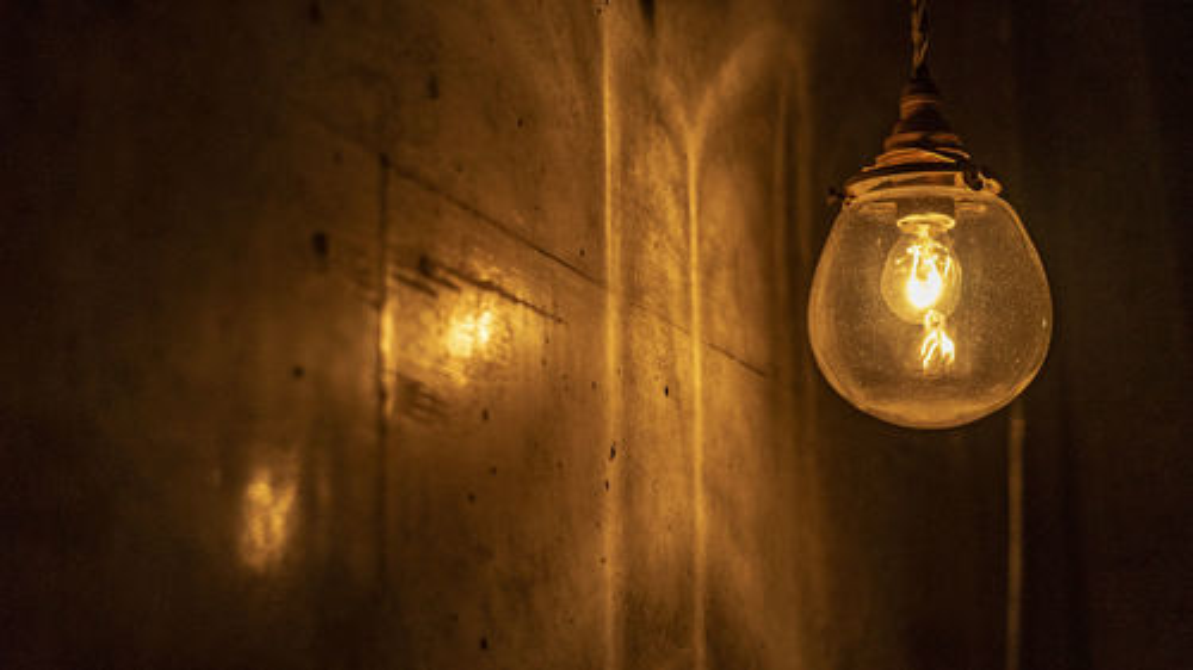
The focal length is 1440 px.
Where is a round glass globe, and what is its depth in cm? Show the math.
Pixel: (929, 301)
Opposite edges: (907, 172), (950, 425)
Span in the image = √((950 − 907)² + (425 − 172)²) = 257 px
True span ≈ 13.9 cm
Depth = focal length × true span / span in the image = 1440 × 13.9 / 257 = 77.9 cm
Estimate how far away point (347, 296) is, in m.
0.51
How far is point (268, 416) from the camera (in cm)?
47.7
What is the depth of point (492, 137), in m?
0.62
